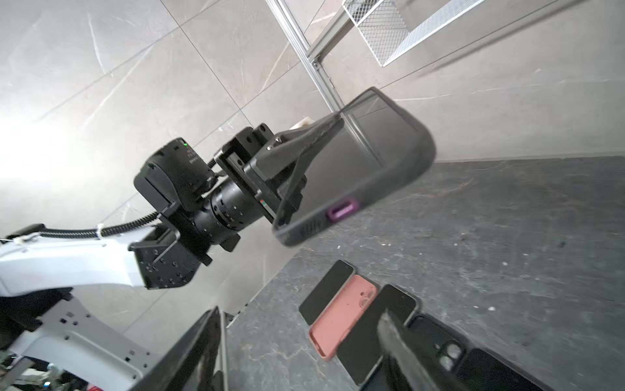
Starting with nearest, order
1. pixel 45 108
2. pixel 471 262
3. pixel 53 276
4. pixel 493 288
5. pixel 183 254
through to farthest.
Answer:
pixel 183 254
pixel 53 276
pixel 493 288
pixel 471 262
pixel 45 108

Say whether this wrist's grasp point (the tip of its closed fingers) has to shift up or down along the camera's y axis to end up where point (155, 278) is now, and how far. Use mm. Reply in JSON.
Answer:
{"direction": "down", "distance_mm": 35}

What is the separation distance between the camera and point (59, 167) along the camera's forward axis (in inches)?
21.56

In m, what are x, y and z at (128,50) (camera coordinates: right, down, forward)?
(-0.449, -0.359, 0.576)

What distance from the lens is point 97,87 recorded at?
0.562 metres

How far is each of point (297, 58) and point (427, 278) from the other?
2.325 feet

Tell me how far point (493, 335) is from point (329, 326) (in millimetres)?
245

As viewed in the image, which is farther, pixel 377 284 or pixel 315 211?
pixel 377 284

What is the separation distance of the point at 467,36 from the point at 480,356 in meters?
0.475

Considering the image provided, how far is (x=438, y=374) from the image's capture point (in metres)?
0.060

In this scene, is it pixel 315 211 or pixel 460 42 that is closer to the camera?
pixel 315 211

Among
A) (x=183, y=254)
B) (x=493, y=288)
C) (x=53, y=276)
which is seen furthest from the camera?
(x=493, y=288)

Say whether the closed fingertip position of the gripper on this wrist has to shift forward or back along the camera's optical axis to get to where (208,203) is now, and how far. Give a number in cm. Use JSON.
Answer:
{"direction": "forward", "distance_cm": 13.7}

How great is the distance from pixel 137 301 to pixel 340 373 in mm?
609

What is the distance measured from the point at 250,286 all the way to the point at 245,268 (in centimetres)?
6.6

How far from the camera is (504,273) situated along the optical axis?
0.303 metres

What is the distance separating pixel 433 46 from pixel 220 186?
0.503 meters

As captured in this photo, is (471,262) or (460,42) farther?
(460,42)

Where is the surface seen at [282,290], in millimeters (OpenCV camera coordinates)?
(-45, 243, 602)

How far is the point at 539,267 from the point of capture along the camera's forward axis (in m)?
0.284

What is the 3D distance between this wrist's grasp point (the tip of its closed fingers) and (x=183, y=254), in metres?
0.188

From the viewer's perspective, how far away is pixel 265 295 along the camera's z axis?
635 mm

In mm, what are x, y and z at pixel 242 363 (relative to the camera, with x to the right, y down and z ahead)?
(-126, 353, 492)

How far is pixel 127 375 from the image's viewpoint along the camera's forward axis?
328 mm

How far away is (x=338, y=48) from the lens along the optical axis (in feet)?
2.108

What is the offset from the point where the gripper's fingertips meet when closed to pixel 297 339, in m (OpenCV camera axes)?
(-0.001, 0.222, 0.351)

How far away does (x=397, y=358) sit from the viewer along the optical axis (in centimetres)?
6.9
